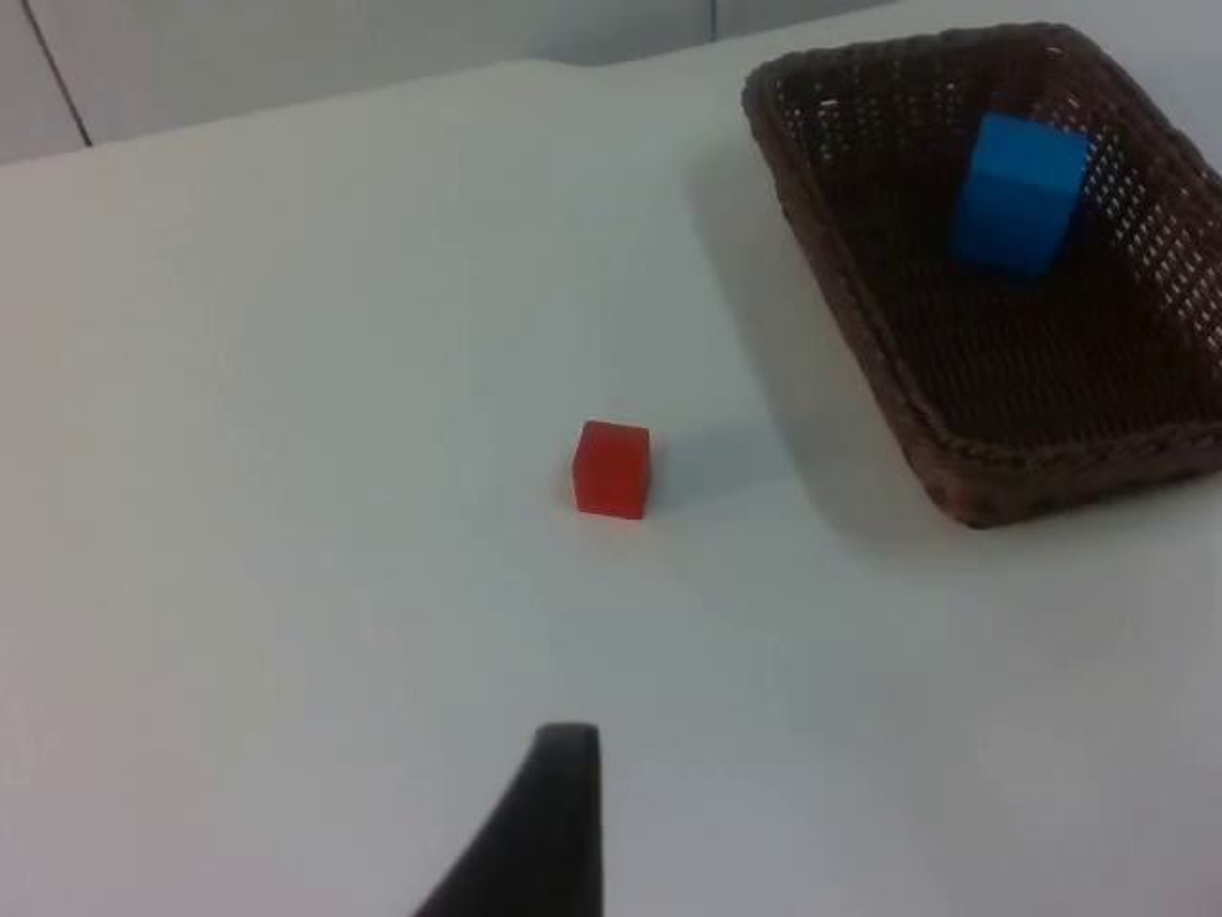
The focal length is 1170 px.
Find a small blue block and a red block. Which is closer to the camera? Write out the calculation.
Small blue block: at (1028, 167), depth ≈ 53.9 cm
Red block: at (613, 453), depth ≈ 47.9 cm
Depths: 47.9 < 53.9
Closer: red block
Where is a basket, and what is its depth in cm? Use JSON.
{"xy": [1062, 390], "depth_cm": 52.1}
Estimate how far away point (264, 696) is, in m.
0.448
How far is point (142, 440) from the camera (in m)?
0.537
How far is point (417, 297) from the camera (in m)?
0.596
